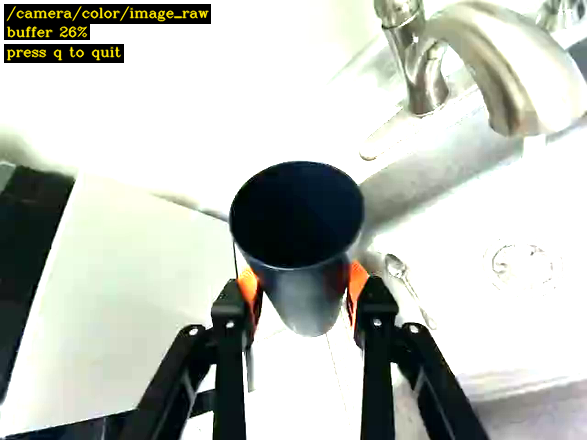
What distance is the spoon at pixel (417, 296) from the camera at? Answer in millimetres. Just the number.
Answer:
477
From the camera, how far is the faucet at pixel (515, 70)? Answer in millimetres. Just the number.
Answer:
129
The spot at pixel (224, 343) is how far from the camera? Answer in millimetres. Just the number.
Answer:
113
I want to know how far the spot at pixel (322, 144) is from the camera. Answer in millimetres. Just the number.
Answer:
472
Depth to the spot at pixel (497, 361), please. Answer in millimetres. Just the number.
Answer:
374
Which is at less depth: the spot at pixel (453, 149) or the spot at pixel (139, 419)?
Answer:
spot at pixel (139, 419)
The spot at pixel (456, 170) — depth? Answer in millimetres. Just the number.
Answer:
427
